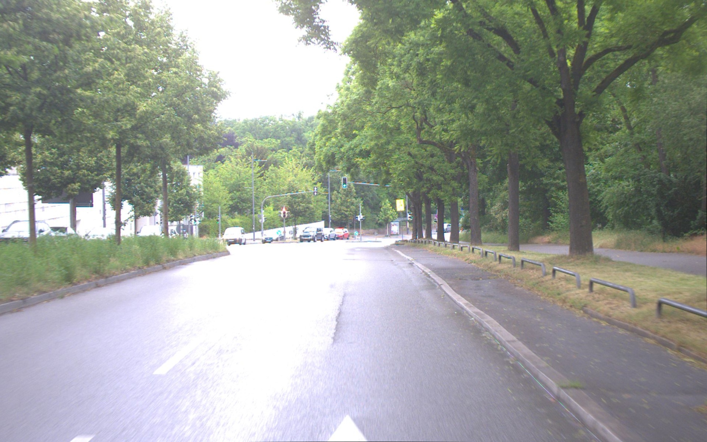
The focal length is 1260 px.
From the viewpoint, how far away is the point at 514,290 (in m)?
21.6

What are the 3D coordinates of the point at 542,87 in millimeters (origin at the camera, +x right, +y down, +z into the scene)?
(3850, -2574, 25311)

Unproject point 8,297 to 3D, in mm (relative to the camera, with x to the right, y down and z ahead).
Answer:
(-4886, 1152, 17981)

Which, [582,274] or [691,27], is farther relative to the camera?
[691,27]

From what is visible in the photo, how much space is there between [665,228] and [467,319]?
26.4 meters

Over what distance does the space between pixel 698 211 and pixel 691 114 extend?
778 centimetres

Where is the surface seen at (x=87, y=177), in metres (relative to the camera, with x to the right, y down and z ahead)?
(-14.16, -2.08, 67.76)

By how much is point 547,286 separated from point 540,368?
10.1 meters

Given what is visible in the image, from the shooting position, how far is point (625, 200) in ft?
159

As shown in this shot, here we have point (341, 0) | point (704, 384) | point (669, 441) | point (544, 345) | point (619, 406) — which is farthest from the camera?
point (341, 0)

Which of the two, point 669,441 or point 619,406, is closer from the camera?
point 669,441

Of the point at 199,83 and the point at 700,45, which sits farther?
the point at 199,83

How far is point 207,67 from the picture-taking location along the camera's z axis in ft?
110

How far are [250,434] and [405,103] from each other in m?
43.5

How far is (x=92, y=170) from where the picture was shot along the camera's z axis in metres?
67.3

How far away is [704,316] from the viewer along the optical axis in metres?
13.1

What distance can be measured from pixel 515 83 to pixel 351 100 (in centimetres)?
3587

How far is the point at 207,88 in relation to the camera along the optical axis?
34214 mm

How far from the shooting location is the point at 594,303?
16866 mm

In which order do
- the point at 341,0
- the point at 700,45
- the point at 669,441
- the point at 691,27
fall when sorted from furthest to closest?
the point at 700,45 > the point at 691,27 > the point at 341,0 > the point at 669,441

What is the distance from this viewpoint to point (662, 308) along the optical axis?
567 inches

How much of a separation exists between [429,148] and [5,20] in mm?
43777

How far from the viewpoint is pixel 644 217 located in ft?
157
